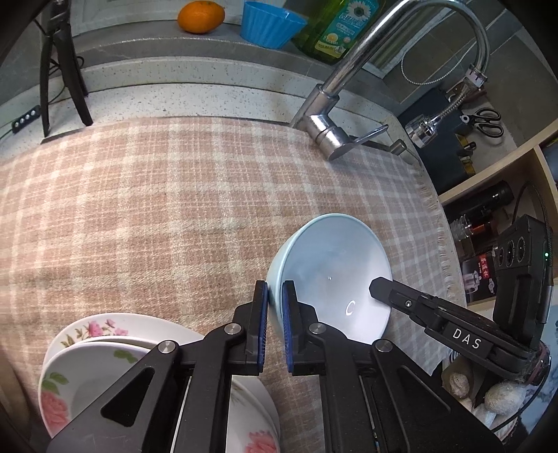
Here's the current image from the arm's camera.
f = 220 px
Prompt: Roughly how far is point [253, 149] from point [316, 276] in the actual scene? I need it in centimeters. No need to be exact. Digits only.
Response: 16

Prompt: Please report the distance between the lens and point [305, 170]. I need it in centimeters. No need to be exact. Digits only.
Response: 25

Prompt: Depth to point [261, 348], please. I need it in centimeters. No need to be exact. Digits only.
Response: 7

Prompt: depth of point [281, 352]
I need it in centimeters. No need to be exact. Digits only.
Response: 17

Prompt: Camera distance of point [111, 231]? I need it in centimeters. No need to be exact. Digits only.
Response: 14

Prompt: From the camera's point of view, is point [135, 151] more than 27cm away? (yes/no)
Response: no

